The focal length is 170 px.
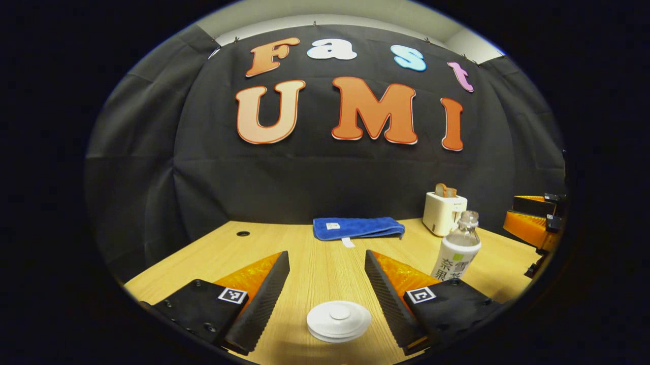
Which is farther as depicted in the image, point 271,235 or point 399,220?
point 399,220

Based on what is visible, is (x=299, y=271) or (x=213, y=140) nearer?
(x=299, y=271)

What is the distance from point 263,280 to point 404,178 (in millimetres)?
662

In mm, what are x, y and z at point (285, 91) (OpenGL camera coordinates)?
(-170, 448, -558)

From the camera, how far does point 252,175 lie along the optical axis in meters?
0.630

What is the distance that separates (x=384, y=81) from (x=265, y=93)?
525mm

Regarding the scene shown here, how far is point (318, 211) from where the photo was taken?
692mm

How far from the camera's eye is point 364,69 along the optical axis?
54.5cm

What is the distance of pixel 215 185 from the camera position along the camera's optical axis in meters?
0.616

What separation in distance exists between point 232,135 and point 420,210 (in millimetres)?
929

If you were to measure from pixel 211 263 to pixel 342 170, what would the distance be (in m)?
0.599

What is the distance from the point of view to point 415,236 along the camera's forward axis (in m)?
0.527

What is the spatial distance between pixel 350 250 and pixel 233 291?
470 mm

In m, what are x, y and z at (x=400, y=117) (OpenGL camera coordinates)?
(0.303, 0.316, -0.558)

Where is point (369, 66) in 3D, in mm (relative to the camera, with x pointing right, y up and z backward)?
(203, 630, -539)

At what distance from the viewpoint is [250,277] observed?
9.3cm

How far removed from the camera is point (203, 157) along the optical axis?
1.879 ft

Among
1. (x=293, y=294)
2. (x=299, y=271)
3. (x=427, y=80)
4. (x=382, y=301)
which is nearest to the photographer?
(x=382, y=301)

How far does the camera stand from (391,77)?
0.539 meters

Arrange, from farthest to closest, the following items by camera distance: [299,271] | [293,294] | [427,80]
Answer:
1. [427,80]
2. [299,271]
3. [293,294]

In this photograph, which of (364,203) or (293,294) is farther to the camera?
(364,203)

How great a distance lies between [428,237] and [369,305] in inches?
16.30

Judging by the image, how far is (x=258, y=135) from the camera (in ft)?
1.963
